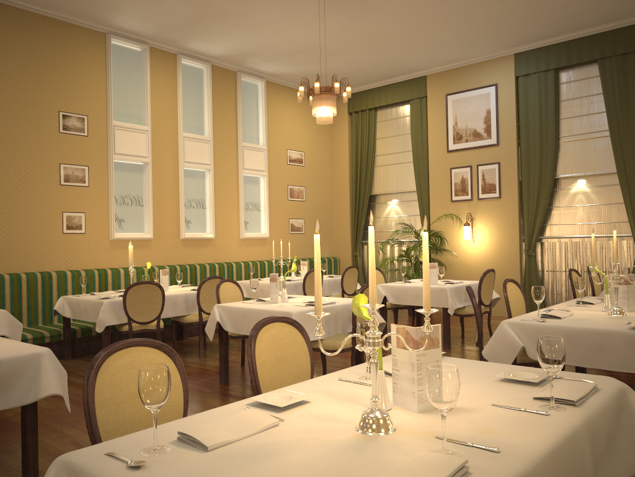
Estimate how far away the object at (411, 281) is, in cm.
751.5
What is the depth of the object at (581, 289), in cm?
449.8
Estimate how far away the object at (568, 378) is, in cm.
213.9
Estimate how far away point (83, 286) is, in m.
6.49
